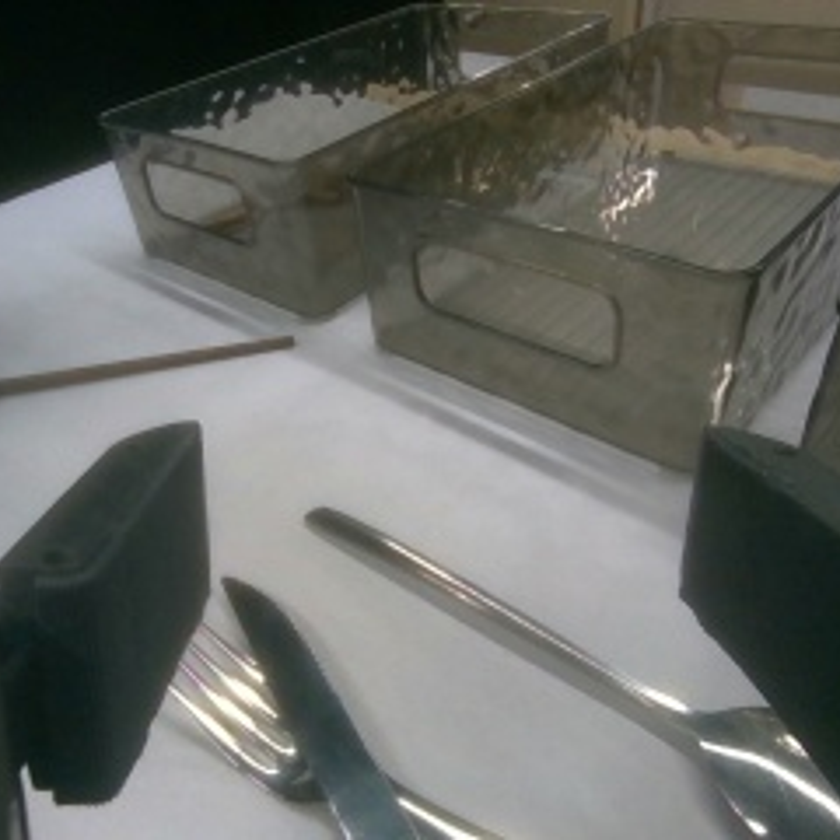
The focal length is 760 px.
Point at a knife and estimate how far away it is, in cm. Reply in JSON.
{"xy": [330, 743], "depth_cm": 18.3}
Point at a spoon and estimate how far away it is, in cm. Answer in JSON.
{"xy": [736, 743], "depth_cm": 18.2}
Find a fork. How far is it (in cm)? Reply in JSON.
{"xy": [222, 691], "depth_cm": 20.8}
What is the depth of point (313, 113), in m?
0.499
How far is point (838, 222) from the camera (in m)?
0.247
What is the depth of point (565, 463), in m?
0.264
